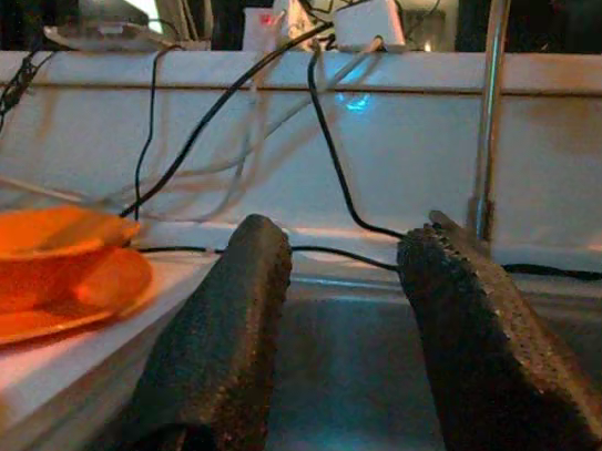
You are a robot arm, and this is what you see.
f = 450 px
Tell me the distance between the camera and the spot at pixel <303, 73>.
About 46.7 cm.
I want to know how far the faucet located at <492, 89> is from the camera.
About 40.4 cm.
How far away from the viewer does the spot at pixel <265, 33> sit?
About 52.2 cm.
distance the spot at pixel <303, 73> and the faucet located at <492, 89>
About 19.3 cm.
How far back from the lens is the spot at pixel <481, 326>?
About 6.6 cm.
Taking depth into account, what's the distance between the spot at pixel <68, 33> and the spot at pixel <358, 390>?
About 48.3 cm.
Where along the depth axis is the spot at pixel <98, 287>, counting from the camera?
About 39.6 cm.
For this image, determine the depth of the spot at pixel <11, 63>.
About 53.7 cm.
